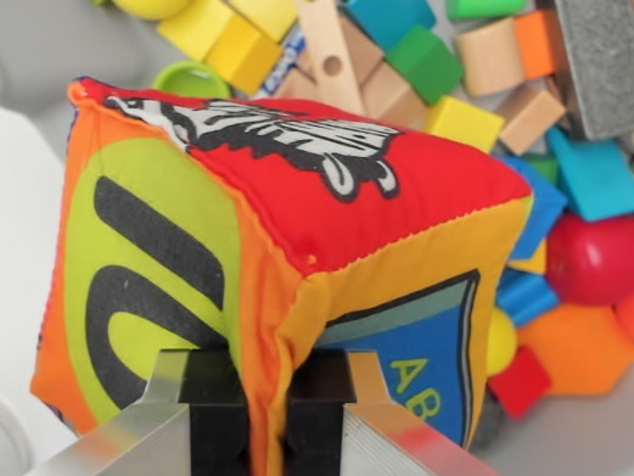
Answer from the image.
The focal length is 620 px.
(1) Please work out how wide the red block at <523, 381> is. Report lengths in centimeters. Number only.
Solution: 4.7
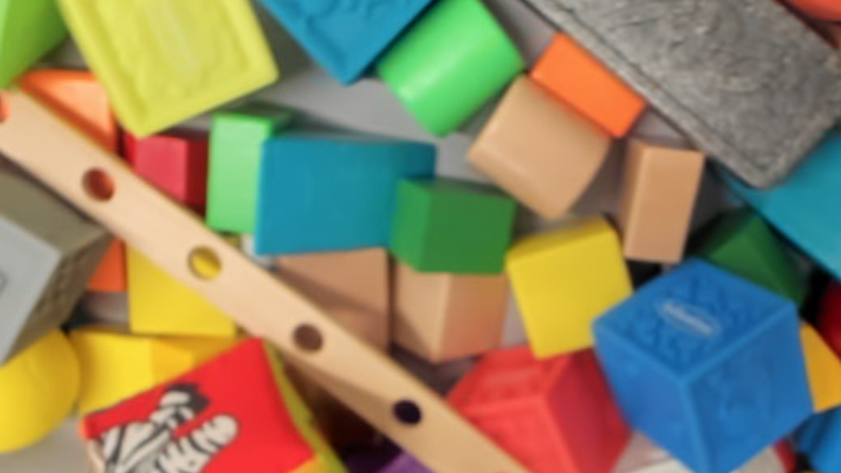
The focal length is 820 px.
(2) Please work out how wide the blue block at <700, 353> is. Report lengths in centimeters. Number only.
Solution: 8.3
